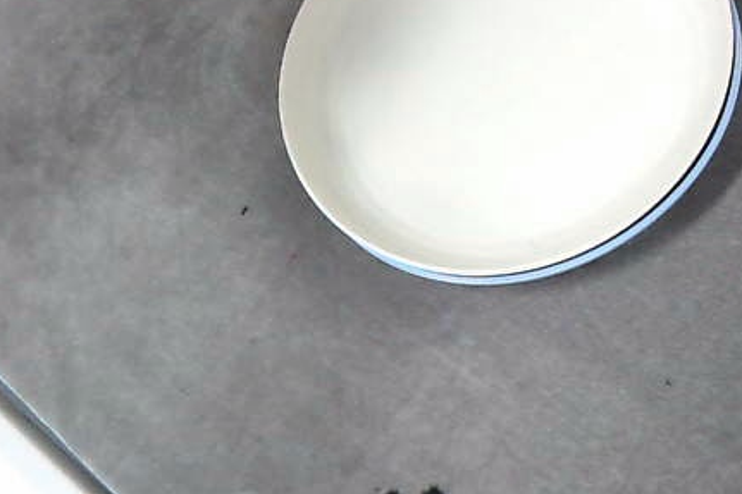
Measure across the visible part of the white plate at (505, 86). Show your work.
True span ≈ 20.7 cm
Edges: (279, 98), (725, 98)
Apparent span = 725 - 279 = 446 px
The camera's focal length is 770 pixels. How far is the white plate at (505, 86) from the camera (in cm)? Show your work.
Distance = focal length * true span / apparent span = 770 * 20.7 / 446 = 35.7 cm
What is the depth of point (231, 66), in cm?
43.7
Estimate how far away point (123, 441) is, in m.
0.38
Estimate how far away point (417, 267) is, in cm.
34.1
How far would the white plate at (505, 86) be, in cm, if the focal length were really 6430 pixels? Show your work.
Distance = focal length * true span / apparent span = 6430 * 20.7 / 446 = 298.4 cm
